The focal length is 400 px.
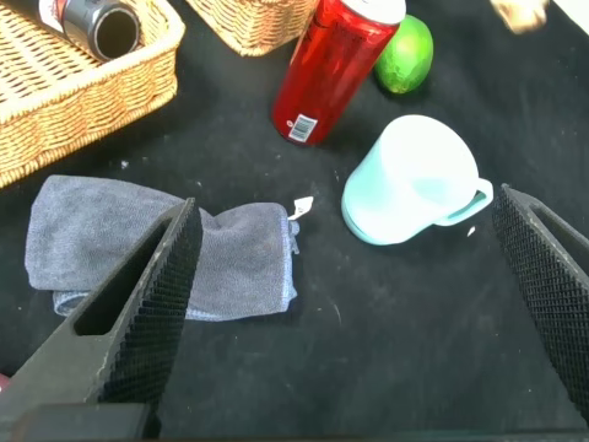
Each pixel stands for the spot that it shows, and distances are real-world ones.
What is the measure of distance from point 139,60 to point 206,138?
0.082 m

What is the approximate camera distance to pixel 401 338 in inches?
12.46

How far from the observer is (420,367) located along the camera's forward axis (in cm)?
31.0

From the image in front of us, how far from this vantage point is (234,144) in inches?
13.43

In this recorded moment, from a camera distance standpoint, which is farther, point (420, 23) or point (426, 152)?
point (420, 23)

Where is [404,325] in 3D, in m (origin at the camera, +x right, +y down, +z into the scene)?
(0.091, 0.086, 0.321)

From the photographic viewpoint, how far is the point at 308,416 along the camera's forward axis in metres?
0.273

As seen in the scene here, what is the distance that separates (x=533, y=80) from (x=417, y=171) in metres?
0.362

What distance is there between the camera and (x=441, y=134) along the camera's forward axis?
0.953 feet

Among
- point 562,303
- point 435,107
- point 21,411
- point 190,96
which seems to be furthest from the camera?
point 435,107

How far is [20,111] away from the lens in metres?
0.231

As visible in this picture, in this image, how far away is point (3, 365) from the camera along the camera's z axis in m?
0.238

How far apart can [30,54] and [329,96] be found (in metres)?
0.231

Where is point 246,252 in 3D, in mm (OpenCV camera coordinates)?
(-30, 20, 255)

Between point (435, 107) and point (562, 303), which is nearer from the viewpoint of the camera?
point (562, 303)

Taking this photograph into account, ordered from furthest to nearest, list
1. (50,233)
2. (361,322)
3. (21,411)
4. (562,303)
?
(361,322) → (50,233) → (562,303) → (21,411)

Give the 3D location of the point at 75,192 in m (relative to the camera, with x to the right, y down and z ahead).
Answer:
(-0.134, -0.018, 0.249)

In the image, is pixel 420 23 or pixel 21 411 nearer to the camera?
pixel 21 411

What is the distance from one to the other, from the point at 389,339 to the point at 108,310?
0.880 ft

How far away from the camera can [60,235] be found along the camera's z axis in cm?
24.0

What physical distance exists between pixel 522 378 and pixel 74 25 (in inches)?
17.86

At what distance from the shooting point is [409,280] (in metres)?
0.339

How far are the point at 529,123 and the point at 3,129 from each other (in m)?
0.524
